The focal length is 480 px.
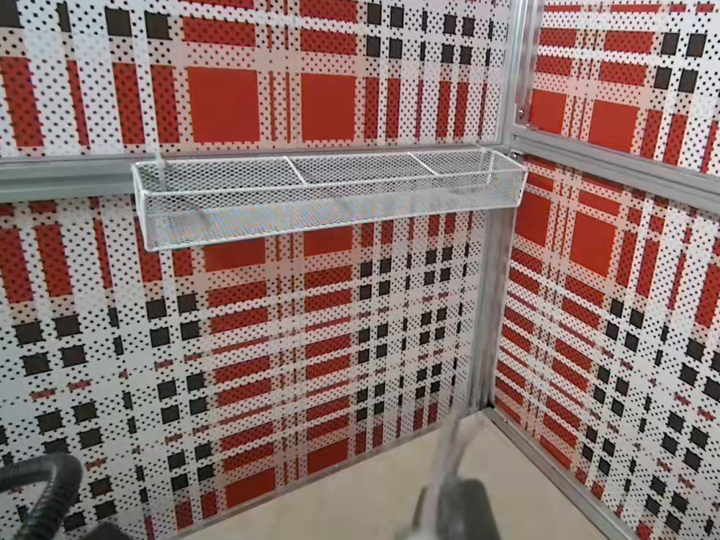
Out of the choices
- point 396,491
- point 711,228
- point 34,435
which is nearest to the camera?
point 711,228

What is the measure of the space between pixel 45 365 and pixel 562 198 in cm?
64.5

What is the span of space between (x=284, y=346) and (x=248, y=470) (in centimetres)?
18.4

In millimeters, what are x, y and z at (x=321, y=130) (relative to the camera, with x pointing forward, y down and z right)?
(602, -159, -40)

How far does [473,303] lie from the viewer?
0.824 metres

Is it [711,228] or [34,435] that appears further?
[34,435]

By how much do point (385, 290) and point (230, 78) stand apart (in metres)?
0.341

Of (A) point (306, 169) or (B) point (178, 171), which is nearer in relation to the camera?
(B) point (178, 171)

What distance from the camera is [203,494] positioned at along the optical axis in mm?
724

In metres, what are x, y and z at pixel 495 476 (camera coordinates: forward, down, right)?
(0.717, 0.290, 0.210)

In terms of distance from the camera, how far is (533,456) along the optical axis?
76.9 cm

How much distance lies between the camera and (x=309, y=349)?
0.711 meters

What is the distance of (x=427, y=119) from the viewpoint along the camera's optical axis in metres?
0.657

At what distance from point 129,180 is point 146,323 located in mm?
165

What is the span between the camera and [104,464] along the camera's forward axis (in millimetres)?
645

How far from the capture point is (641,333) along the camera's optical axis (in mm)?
578

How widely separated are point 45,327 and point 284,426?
12.53 inches

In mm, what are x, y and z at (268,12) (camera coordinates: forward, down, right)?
(529, -255, -91)

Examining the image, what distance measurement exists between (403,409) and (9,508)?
0.506 m

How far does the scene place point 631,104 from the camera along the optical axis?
0.530 meters

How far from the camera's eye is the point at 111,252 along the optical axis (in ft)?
1.835

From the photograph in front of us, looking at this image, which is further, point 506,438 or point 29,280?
point 506,438

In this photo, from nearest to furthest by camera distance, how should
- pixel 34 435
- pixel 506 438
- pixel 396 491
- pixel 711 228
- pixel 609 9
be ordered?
pixel 711 228
pixel 609 9
pixel 34 435
pixel 396 491
pixel 506 438
